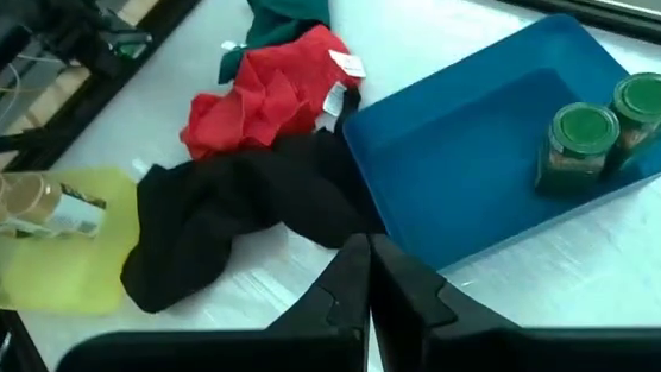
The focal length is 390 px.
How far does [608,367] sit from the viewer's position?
0.04m

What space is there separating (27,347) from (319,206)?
457 millimetres

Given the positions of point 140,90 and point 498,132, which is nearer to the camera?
point 498,132

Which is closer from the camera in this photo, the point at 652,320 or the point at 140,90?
the point at 652,320

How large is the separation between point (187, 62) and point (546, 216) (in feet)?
1.89

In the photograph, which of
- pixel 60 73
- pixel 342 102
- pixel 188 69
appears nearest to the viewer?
pixel 342 102

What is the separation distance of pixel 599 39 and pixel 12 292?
33.34 inches

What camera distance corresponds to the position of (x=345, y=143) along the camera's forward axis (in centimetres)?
44.5

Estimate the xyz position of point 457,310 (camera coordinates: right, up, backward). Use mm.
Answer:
(21, -21, -63)

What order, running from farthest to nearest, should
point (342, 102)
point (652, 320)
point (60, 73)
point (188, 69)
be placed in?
point (60, 73) → point (188, 69) → point (342, 102) → point (652, 320)

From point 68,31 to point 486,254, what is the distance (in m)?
0.65

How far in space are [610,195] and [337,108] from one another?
31.2cm

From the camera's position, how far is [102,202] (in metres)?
0.52

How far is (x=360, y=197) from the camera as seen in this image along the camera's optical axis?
0.41 m

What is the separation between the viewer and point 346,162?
434 millimetres

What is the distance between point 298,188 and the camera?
40.2cm

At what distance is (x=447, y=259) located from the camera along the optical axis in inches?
15.40

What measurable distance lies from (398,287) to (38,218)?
0.54 meters

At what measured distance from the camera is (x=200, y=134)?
0.50 meters

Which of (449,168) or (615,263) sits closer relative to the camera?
(615,263)

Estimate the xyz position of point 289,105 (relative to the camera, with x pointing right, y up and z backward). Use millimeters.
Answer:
(-53, 105, -502)

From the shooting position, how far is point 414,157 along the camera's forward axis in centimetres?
44.6

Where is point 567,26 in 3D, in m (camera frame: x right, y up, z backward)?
(0.238, 0.160, -0.381)
